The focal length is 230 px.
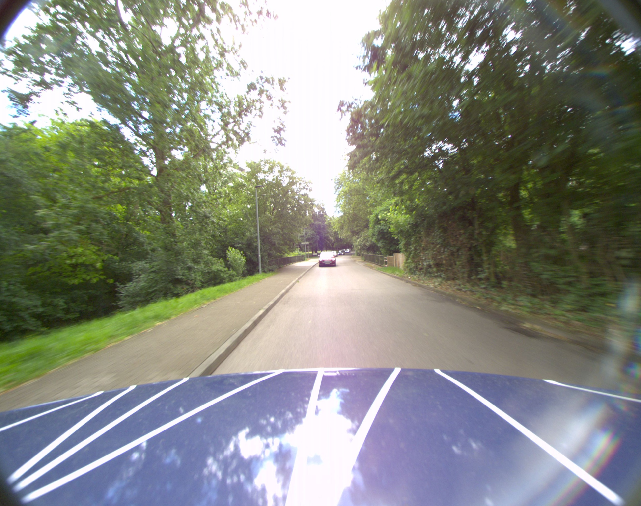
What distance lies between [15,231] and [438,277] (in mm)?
23670

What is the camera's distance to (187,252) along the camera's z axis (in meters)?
14.4

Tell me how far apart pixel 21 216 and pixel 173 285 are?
1138 centimetres

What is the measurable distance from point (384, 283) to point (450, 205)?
18.3ft

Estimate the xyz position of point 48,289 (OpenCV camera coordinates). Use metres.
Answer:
(-18.37, 2.46, 15.27)

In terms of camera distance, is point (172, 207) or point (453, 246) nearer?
point (453, 246)

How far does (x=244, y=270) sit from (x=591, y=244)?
648 inches

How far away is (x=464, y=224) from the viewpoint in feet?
26.2

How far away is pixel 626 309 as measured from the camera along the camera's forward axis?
3.72 meters

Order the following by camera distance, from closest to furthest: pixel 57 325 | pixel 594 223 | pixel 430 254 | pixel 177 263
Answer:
pixel 594 223, pixel 430 254, pixel 177 263, pixel 57 325

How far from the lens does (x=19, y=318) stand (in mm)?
12145

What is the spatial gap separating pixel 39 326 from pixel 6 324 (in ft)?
5.69

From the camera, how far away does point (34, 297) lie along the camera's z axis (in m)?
12.9

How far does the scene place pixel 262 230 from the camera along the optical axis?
61.1 ft

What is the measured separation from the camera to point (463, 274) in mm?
7749

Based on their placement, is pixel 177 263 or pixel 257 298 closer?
pixel 257 298

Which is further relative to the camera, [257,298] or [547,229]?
[257,298]

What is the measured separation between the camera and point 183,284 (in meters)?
11.8

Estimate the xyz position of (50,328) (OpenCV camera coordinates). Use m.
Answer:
(-16.48, 4.61, 13.81)

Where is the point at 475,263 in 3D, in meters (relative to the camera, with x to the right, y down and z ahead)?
(5.26, 0.34, 7.63)

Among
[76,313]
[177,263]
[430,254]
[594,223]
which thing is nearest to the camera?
[594,223]

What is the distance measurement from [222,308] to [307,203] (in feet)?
54.0

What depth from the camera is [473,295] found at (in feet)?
22.4
